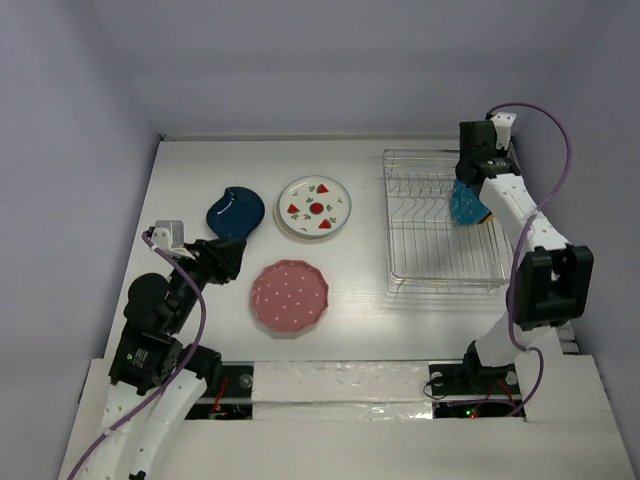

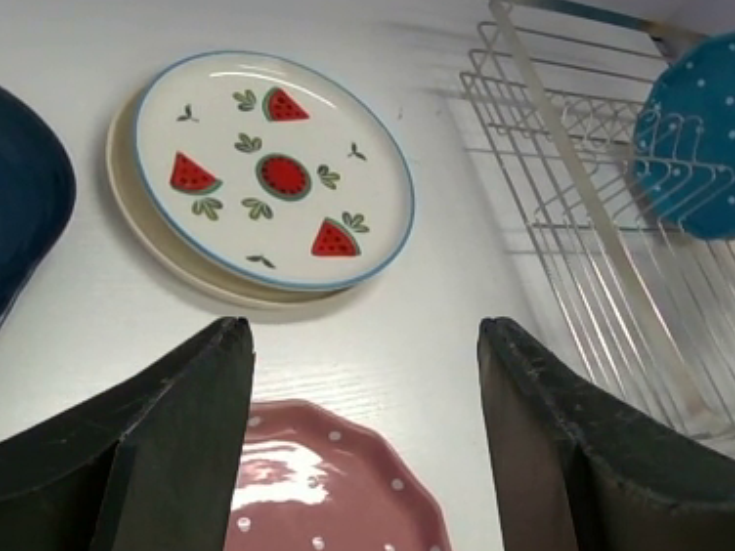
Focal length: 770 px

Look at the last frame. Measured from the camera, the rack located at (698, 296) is 710 mm away.
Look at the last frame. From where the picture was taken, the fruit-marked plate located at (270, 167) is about 537 mm away.
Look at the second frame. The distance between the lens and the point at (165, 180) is 488 mm.
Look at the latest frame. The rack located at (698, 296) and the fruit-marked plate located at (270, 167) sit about 428 mm from each other.
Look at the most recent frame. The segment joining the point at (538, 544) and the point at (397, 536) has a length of 364 mm.
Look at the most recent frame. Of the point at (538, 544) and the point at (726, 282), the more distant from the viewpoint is the point at (726, 282).
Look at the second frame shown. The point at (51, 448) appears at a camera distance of 86 mm.
